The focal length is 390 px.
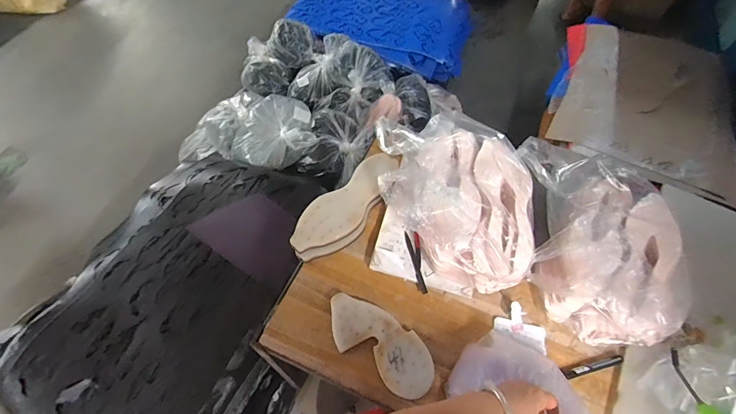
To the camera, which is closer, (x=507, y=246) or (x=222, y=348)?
(x=507, y=246)

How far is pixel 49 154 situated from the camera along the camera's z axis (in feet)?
6.191

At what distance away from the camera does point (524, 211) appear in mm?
687

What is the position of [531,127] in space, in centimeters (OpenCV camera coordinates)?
(73.6, -35.7, 174.4)

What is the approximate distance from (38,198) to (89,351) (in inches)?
48.57

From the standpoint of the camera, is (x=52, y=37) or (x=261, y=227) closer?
(x=261, y=227)

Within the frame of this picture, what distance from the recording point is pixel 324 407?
37.52 inches

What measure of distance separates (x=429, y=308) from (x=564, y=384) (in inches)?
9.59

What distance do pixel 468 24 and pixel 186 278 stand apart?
188.2cm

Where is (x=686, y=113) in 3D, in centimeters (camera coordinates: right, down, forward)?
(107.6, -31.5, 131.4)

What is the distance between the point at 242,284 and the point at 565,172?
2.682ft

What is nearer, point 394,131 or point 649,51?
point 394,131

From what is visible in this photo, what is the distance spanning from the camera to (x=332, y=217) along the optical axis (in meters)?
0.782

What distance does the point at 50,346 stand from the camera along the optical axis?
91.6 cm

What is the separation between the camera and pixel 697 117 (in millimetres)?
1287

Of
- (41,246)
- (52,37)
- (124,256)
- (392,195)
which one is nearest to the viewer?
(392,195)

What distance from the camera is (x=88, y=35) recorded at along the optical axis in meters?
2.113

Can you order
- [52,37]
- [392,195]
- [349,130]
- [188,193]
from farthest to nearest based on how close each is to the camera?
[52,37] > [349,130] > [188,193] > [392,195]

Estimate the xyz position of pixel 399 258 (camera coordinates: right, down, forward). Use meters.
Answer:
(0.061, 0.102, 0.765)

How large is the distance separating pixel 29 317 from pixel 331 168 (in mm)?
899

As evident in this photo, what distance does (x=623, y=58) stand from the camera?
149.1cm

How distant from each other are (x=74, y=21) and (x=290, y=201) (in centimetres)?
201.4

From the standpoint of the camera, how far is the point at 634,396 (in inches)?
25.43
